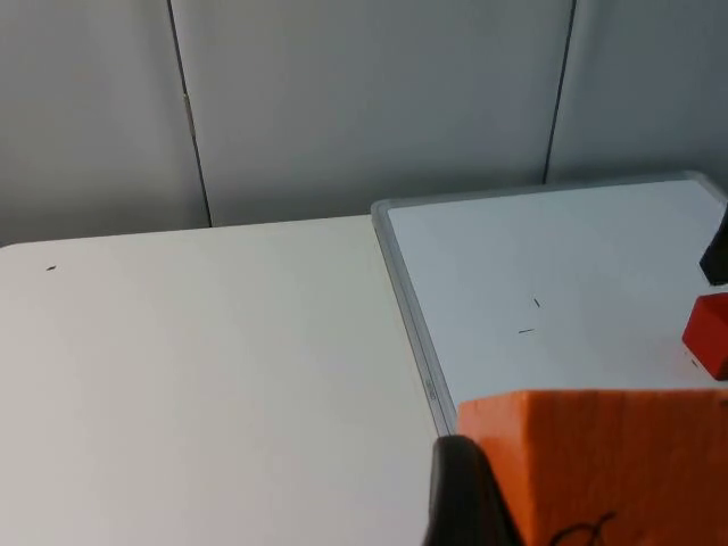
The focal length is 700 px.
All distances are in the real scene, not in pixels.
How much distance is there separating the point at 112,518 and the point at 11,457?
0.350 feet

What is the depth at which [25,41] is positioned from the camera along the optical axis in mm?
688

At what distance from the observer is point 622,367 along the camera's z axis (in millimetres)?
581

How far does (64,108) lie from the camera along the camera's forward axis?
0.738 m

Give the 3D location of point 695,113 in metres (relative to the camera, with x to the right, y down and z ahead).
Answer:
(0.375, -0.198, 0.806)

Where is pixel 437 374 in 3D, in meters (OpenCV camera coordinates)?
(0.058, 0.075, 0.583)

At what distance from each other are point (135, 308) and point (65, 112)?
23.5cm

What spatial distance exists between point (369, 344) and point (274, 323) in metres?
0.093

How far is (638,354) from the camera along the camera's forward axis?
59.3 centimetres

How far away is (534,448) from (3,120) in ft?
2.565

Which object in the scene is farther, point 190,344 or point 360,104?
point 360,104

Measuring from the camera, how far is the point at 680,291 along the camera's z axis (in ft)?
2.159

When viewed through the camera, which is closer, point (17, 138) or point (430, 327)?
point (430, 327)

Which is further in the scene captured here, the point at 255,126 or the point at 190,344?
the point at 255,126

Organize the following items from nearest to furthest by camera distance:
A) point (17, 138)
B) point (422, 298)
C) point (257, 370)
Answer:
point (257, 370) → point (422, 298) → point (17, 138)

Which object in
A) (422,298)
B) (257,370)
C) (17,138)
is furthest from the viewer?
(17,138)

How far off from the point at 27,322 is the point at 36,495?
20.9 cm

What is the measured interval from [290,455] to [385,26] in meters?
0.440

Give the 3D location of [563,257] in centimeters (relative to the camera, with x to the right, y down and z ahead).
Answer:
(19.8, -2.8, 70.6)

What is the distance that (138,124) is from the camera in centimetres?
75.8

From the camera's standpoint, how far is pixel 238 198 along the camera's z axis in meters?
0.830

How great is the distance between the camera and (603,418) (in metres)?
0.100

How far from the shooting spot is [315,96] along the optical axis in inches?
29.79
